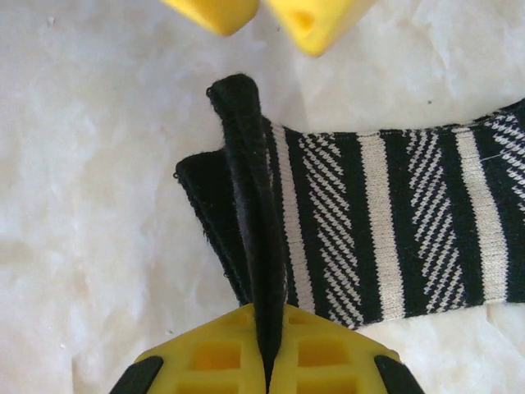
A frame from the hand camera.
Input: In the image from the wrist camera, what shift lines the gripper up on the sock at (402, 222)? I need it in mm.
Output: Move the gripper 60 mm right and 4 mm up.
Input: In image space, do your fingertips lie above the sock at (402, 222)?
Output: No.
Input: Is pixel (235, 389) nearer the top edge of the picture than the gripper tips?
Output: No.
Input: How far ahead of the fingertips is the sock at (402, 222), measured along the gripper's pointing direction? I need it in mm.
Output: Approximately 52 mm.
